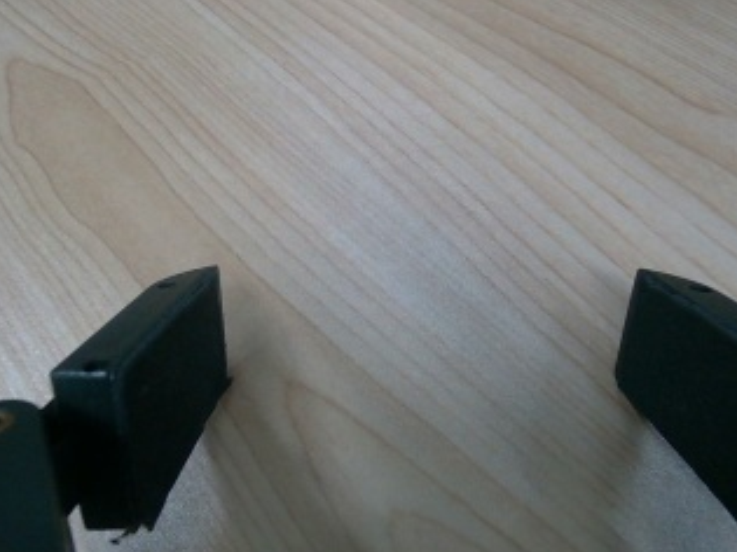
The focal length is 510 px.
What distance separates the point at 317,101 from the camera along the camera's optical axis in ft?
0.448

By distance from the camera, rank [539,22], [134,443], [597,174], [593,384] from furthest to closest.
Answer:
[539,22] → [597,174] → [593,384] → [134,443]

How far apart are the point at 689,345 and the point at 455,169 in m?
0.068

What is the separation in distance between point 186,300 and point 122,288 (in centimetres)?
4.5

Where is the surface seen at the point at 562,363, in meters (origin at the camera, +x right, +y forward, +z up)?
(0.039, 0.102, -0.018)

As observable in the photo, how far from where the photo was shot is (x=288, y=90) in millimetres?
139

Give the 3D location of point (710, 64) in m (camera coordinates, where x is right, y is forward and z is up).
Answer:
(0.097, 0.142, 0.060)

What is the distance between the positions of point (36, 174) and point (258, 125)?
5.6cm

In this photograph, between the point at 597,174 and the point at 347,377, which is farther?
the point at 597,174

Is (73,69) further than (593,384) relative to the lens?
Yes

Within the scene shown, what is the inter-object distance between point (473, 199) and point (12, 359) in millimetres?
105

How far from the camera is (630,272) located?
11.2cm

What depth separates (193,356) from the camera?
76 millimetres

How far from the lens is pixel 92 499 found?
0.063m

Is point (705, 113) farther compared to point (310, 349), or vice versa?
point (705, 113)

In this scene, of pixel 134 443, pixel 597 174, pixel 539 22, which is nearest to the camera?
pixel 134 443

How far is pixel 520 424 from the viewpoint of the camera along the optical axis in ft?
0.317

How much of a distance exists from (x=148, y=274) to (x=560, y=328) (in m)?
0.090

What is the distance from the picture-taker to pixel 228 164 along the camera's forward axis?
127 millimetres

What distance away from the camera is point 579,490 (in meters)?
0.091

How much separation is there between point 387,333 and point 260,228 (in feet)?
0.128

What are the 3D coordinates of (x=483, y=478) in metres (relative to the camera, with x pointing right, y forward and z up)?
(0.021, 0.092, -0.037)

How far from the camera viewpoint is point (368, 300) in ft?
0.357
